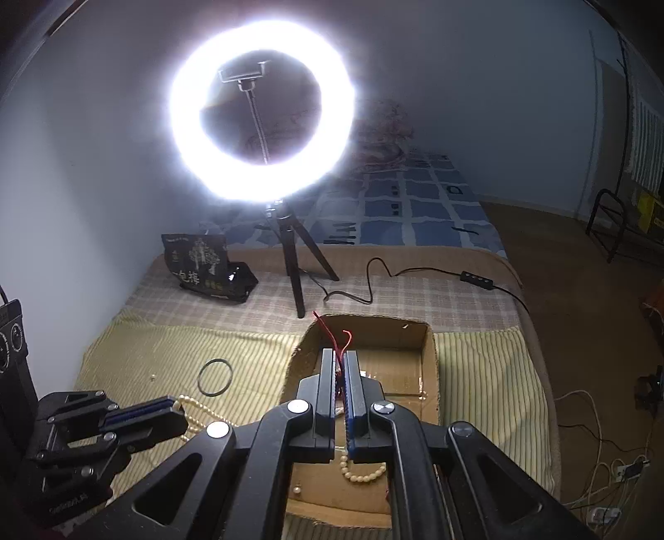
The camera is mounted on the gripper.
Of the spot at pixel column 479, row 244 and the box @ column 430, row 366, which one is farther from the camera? The spot at pixel column 479, row 244.
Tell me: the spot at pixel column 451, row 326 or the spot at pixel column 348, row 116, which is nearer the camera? The spot at pixel column 348, row 116.
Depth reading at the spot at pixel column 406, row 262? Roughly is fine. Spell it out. Fifty-three centimetres.
